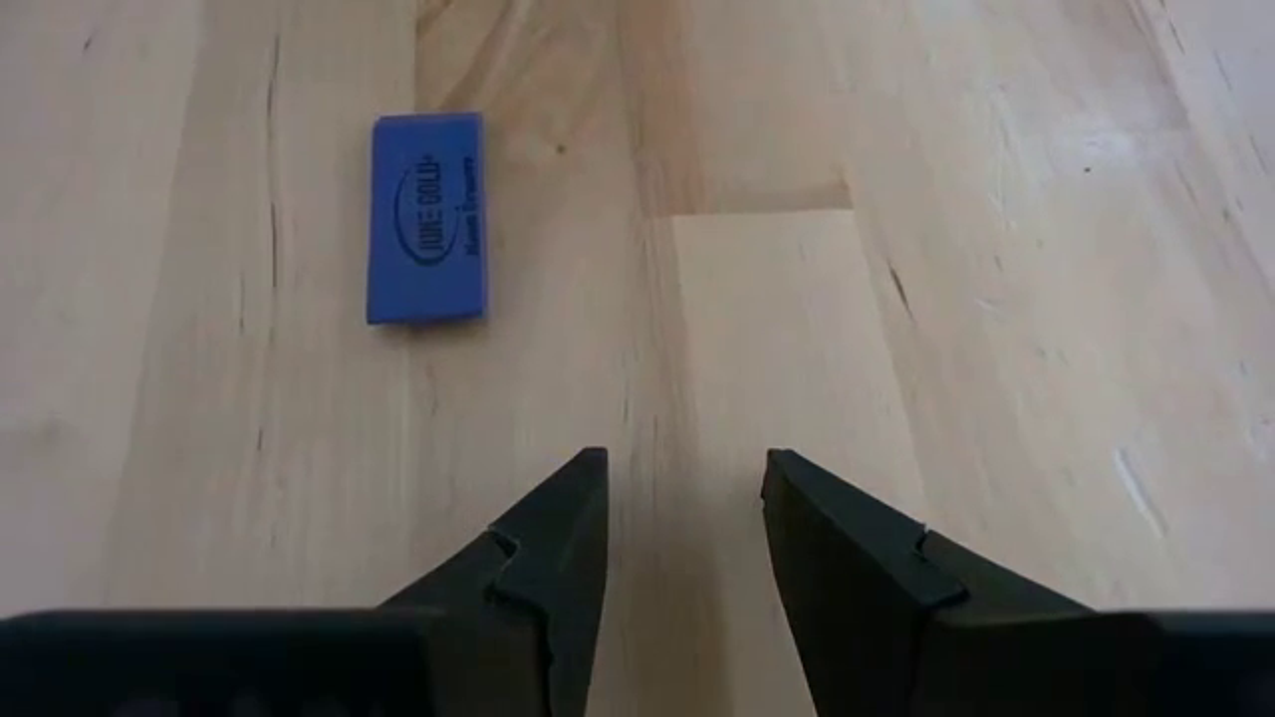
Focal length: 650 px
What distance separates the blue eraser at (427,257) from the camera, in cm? 11.9 cm.
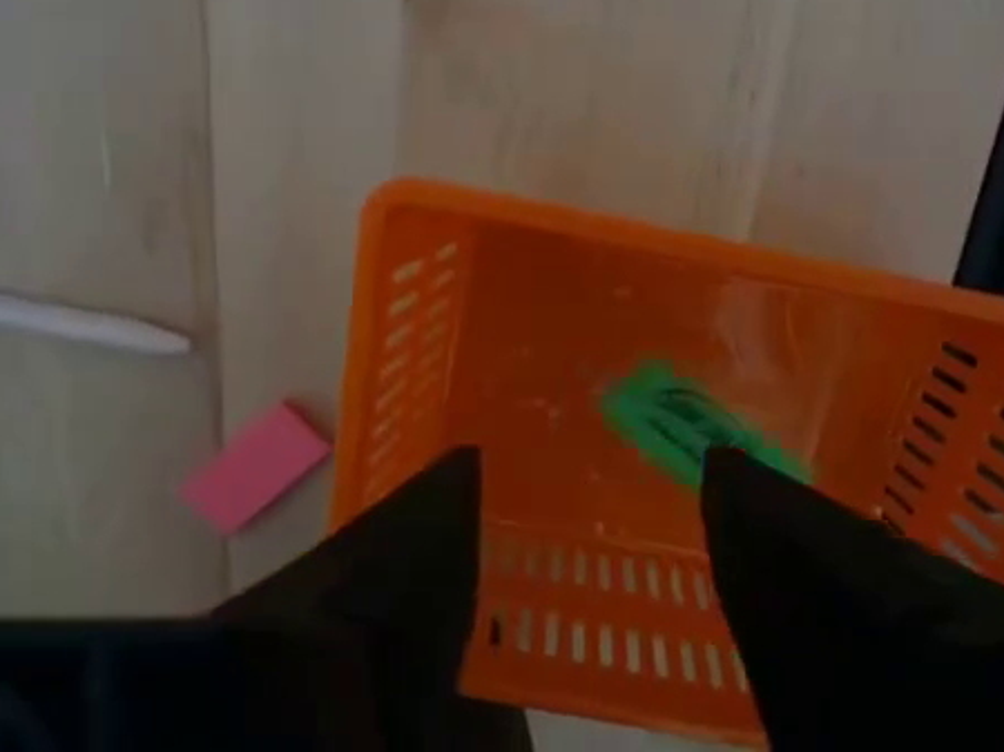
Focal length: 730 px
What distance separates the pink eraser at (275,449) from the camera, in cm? 21.3 cm.
